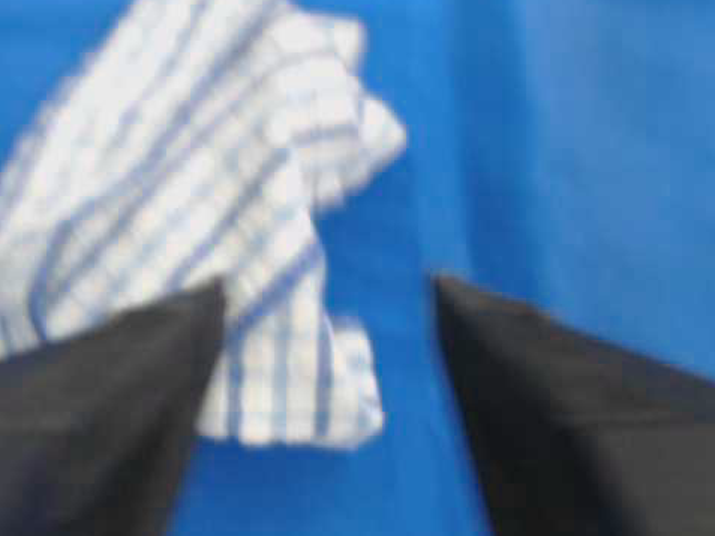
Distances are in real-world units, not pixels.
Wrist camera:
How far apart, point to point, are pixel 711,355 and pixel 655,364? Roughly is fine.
26 centimetres
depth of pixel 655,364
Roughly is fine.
11 centimetres
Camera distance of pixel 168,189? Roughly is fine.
32 centimetres
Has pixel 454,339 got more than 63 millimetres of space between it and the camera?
Yes
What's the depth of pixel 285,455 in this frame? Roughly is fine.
33 centimetres
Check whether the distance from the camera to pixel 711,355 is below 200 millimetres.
No
